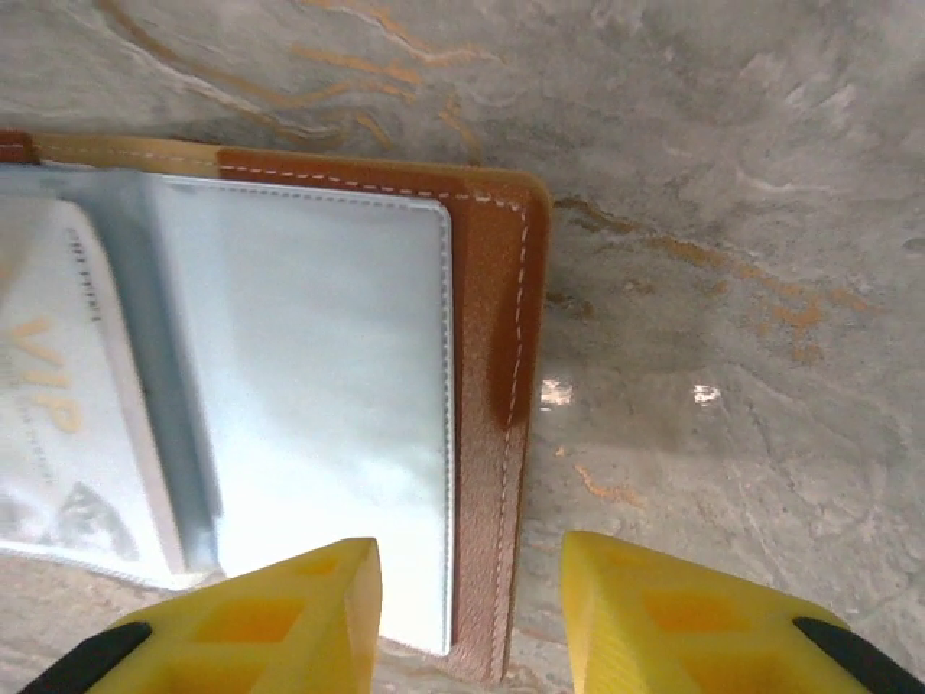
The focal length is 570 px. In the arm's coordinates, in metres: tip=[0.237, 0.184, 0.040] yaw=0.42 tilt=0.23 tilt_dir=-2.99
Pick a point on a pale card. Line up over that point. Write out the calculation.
Pale card: at (58, 391)
Going straight down, the gripper lands at: (488, 504)
Error right in the image: about -0.090 m
Error up in the image: about 0.017 m
Image right, in the arm's axes = (cos(yaw), sin(yaw)) = (cos(0.42), sin(0.42)) = (0.913, 0.408)
Image up, in the arm's axes = (-sin(yaw), cos(yaw)) = (-0.408, 0.913)
Move = error right * image right + error up * image up = -0.090 * (0.913, 0.408) + 0.017 * (-0.408, 0.913) = (-0.089, -0.021) m
Goal = tip + move = (0.237, 0.184) + (-0.089, -0.021) = (0.148, 0.163) m
Distance to move = sqrt((-0.089)^2 + (-0.021)^2) = 0.091 m
Lined up already (within 0.02 m)? 0.091 >= 0.02, so no
